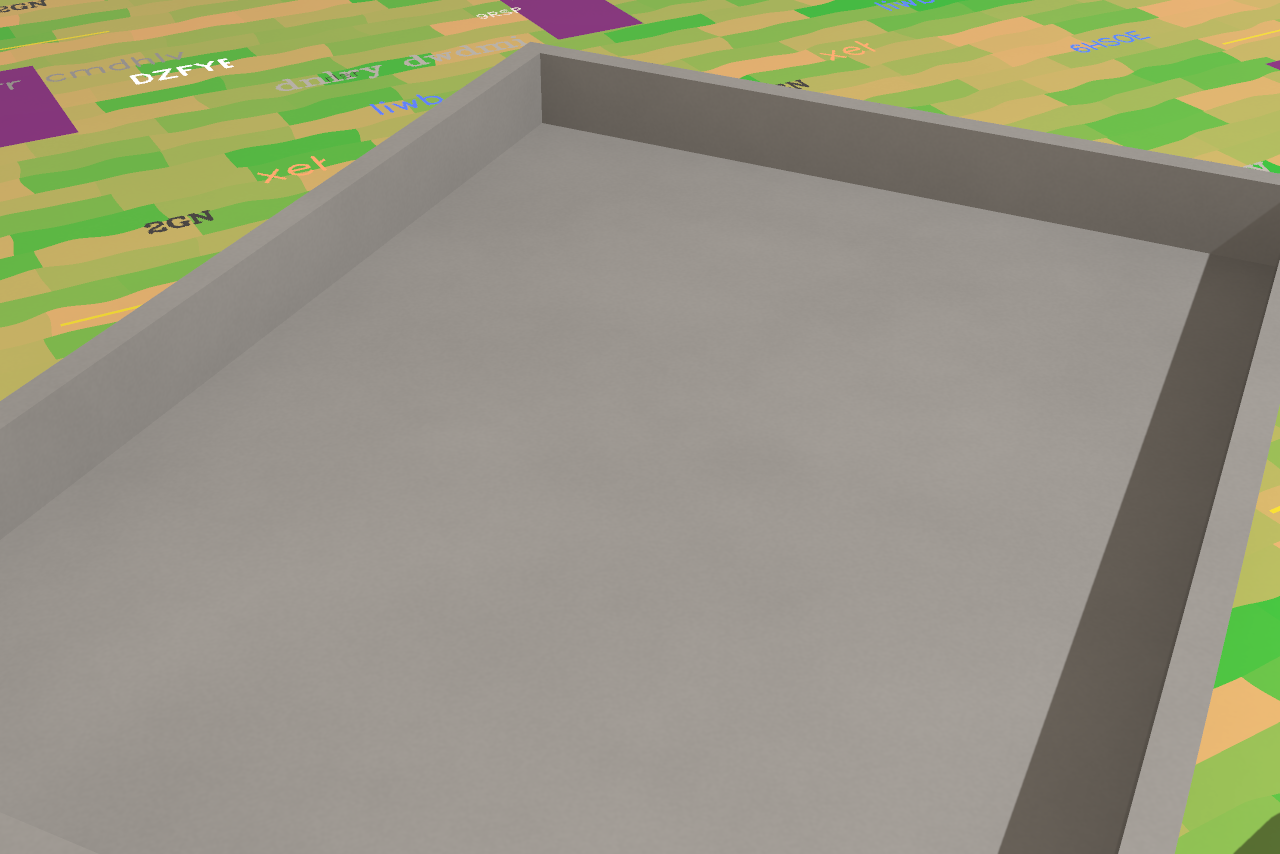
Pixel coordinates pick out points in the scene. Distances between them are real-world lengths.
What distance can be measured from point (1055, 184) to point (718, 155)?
7.9 centimetres

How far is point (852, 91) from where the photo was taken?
0.416 metres

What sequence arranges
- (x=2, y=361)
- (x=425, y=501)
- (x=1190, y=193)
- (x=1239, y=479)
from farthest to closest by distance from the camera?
(x=1190, y=193) > (x=2, y=361) > (x=425, y=501) > (x=1239, y=479)

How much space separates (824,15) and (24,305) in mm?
249

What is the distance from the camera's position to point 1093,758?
213mm

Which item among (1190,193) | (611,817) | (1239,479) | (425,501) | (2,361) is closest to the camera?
(611,817)

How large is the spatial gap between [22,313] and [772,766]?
0.189 meters

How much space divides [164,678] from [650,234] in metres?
0.156

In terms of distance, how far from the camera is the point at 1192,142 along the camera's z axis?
39.1cm

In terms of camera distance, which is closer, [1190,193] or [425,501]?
[425,501]

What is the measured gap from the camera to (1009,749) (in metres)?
0.215

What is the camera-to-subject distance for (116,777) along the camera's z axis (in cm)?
20.9

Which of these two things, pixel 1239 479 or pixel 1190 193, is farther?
pixel 1190 193

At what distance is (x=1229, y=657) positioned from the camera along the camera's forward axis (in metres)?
0.235

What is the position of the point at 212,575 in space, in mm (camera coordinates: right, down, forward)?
(-66, 23, 244)

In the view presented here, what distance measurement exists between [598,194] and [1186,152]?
0.146 meters

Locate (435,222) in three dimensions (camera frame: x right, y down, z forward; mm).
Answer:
(-44, -44, 345)

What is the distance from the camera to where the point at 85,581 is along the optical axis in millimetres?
243

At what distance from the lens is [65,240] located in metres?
0.343

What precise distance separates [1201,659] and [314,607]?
126 millimetres

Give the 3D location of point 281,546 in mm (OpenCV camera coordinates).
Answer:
(-57, 19, 250)

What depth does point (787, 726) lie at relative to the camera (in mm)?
218

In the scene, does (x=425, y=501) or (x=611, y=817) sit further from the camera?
(x=425, y=501)
